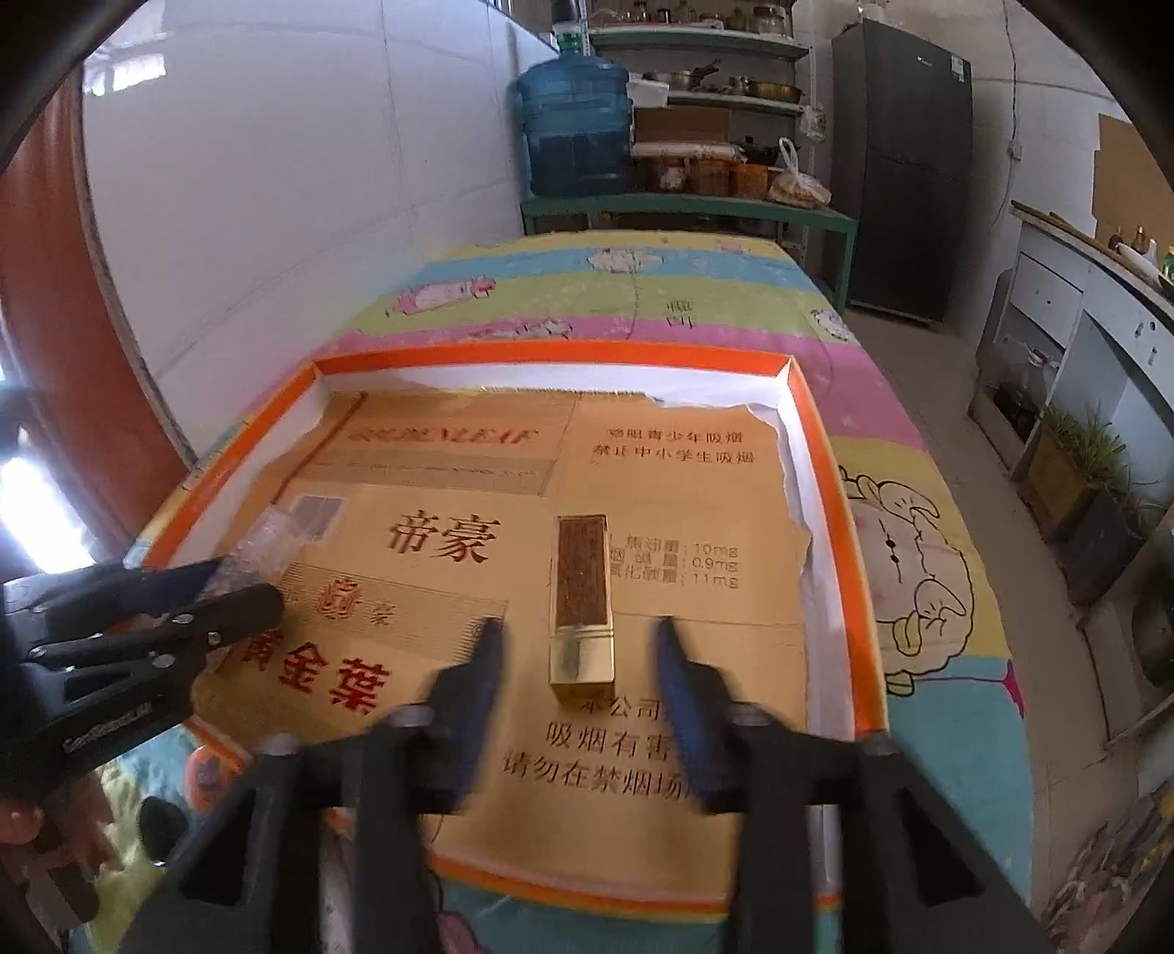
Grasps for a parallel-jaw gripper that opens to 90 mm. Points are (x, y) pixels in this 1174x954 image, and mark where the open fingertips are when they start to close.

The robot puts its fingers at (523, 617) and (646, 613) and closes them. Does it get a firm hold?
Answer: Yes

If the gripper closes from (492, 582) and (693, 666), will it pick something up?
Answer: Yes

